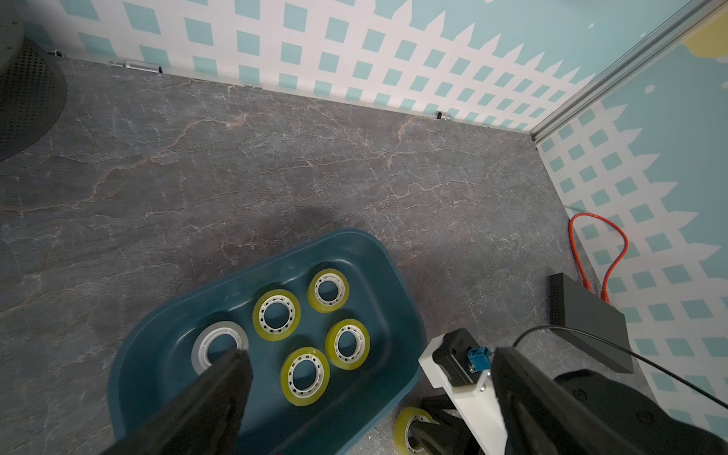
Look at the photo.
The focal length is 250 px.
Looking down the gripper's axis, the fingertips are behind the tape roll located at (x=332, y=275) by 186 mm.
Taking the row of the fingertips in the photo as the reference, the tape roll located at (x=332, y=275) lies above it.
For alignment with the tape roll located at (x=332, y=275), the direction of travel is left.
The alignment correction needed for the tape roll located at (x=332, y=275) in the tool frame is 42 mm to the left and 108 mm down.
